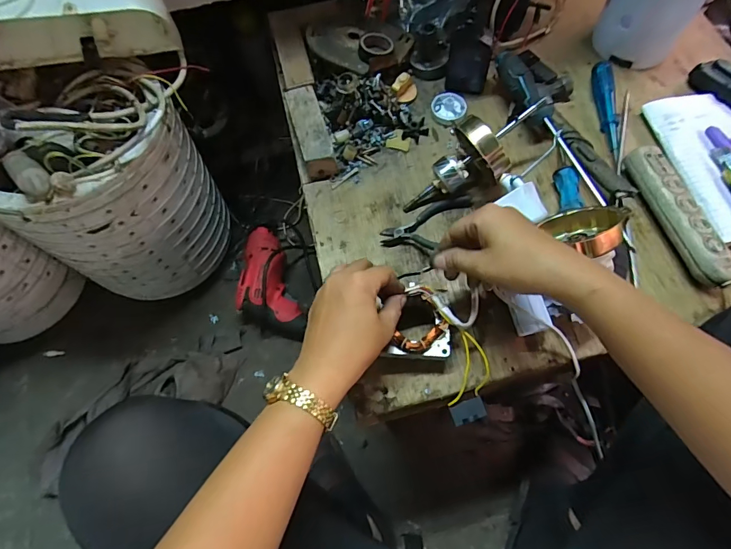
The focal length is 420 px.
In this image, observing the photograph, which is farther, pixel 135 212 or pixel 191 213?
pixel 191 213

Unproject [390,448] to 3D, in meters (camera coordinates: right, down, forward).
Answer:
(0.043, 0.294, 0.711)

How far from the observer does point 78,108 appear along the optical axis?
0.600 m

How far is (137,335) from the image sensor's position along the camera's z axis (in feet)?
2.745

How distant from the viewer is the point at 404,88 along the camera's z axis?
0.574 meters

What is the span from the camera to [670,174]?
1.548ft

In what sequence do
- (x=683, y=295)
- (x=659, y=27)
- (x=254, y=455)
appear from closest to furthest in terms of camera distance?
(x=254, y=455), (x=683, y=295), (x=659, y=27)

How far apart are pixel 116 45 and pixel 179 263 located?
330mm

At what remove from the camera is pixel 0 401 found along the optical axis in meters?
0.798

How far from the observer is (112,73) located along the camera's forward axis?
587mm

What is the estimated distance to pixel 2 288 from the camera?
0.677 metres

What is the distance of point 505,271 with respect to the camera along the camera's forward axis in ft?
1.055

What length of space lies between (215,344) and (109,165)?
0.387 meters

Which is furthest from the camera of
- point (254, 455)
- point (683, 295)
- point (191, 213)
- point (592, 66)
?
point (191, 213)

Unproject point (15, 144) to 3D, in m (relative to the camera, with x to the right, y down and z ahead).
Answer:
(-0.463, -0.171, 0.576)

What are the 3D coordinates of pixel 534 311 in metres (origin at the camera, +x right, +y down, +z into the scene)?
(0.172, 0.037, 0.420)

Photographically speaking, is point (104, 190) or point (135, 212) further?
point (135, 212)

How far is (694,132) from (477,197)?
0.283 metres

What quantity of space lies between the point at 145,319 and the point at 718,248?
911 millimetres

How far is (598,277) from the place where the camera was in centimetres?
29.3

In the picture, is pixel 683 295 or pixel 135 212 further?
pixel 135 212

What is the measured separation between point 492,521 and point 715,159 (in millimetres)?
599

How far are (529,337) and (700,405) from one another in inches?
7.25
